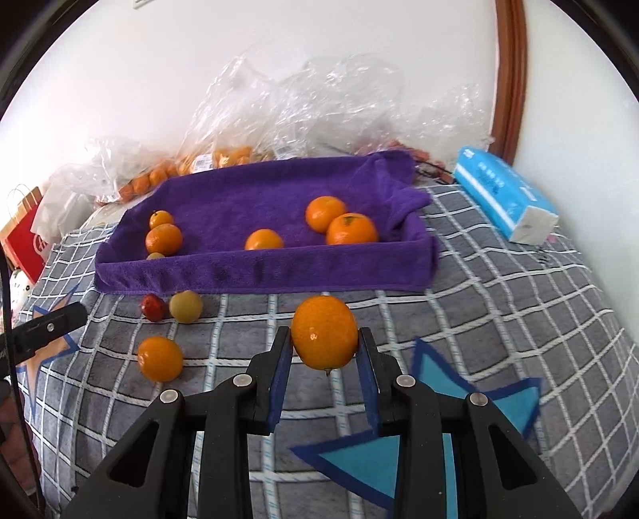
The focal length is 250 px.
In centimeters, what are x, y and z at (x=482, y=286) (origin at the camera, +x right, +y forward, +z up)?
(13.0, 17.2, -1.2)

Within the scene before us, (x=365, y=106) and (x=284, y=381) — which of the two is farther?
(x=365, y=106)

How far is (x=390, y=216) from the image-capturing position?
0.785 ft

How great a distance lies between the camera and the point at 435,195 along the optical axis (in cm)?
29.4

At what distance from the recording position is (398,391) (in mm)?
72

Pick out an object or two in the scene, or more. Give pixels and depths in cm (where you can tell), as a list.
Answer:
- loose orange [161,358]: 12.5 cm
- purple towel-lined tray [264,272]: 18.3 cm
- red fruit [153,307]: 16.6 cm
- red paper bag [24,235]
- blue tissue pack [503,200]: 22.3 cm
- yellow-green fruit [186,305]: 16.5 cm

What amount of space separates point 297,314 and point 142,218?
0.907ft

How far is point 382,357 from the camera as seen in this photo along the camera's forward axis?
0.091m

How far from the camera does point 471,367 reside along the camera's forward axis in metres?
0.135

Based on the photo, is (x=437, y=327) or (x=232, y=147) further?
(x=232, y=147)

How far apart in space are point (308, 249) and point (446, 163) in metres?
0.354

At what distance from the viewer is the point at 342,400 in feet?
0.430

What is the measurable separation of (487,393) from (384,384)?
10.4cm

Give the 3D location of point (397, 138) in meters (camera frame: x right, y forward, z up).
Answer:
(0.129, 0.377, 0.236)

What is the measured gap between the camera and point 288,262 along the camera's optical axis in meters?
0.179

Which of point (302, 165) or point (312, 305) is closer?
point (312, 305)

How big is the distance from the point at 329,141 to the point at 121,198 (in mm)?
405

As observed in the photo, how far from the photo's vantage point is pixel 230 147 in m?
0.374
